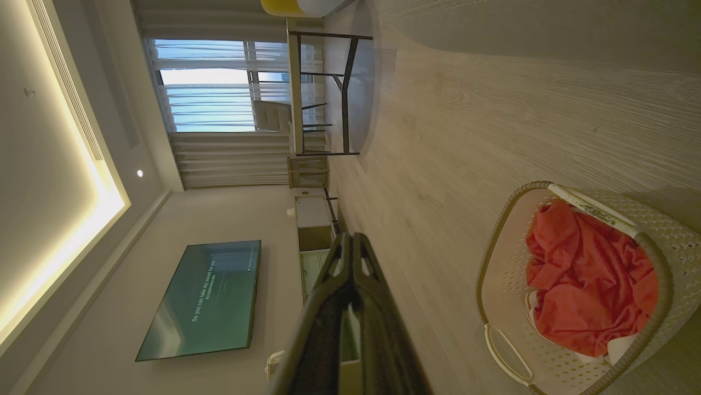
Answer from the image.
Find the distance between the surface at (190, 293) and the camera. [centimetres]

It's about 252.9 cm away.

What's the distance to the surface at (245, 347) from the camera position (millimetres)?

Its depth is about 2123 mm.

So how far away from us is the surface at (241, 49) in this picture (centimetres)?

356.9 cm from the camera.

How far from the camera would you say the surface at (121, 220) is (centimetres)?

Approximately 322.9 cm.

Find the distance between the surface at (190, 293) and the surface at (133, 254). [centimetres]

Roughly 112.2 cm.

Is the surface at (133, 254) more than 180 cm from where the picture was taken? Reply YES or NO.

YES

